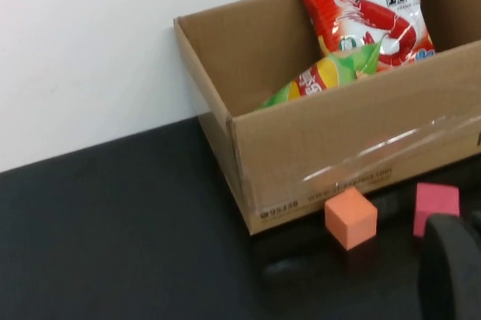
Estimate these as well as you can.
Operator: To set a cup down right next to the pink block @ (434, 198), which side of the image should it go on, left or right?
(A) right
(B) left
Robot: (A) right
Operator: Were the photo reflected across its horizontal midline, where would the red bag @ (359, 3) end up, left or right?
(A) left
(B) right
Robot: (B) right
Operator: If this photo were rotated 90 degrees counterclockwise, would the pink block @ (434, 198) be below or above the orange cube @ (351, 216)?
(A) below
(B) above
Robot: (B) above
Operator: Is a rightward sweep from the image centre the one that risks meeting the orange cube @ (351, 216)?
(A) no
(B) yes
Robot: (B) yes
Operator: To get rid of the part of the red bag @ (359, 3) with a single half-width crop, which side should I cut away, right or left?
(A) left
(B) right
Robot: (B) right
